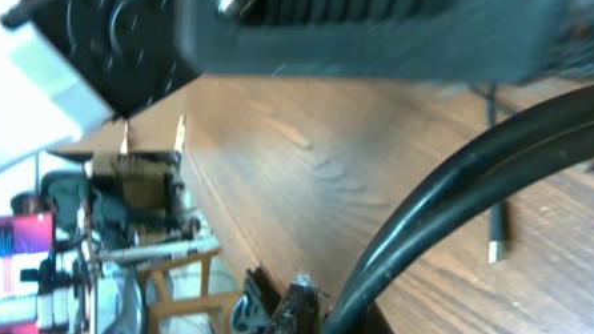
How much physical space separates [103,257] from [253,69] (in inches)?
99.76

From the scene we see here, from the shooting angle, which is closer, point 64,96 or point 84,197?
point 64,96

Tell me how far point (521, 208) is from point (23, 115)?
26.1 cm

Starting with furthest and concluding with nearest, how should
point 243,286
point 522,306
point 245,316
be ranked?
point 243,286 > point 245,316 > point 522,306

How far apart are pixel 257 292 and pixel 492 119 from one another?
1.264 feet

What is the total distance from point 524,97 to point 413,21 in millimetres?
222

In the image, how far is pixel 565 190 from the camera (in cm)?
22.9

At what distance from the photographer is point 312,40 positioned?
7.8 cm

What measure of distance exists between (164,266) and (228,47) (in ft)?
7.845

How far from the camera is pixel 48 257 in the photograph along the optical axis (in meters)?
2.382

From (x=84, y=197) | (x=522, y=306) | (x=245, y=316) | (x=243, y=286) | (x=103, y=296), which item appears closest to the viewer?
(x=522, y=306)

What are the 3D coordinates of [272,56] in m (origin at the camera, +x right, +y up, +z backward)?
(-0.005, 0.022, -0.085)

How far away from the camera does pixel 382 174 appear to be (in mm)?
367

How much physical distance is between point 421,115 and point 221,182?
0.446m

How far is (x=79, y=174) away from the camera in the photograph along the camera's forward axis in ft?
11.223

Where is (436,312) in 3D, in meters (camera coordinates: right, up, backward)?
(0.105, -0.109, -0.318)

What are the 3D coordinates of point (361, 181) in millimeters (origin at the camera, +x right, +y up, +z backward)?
(60, -13, -392)

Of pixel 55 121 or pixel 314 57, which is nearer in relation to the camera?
pixel 314 57

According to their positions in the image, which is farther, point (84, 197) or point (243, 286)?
point (84, 197)

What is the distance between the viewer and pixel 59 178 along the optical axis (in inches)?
132.55

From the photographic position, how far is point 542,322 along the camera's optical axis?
24.5cm

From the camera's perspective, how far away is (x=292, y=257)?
510mm

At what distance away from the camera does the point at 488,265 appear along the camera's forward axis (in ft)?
0.907
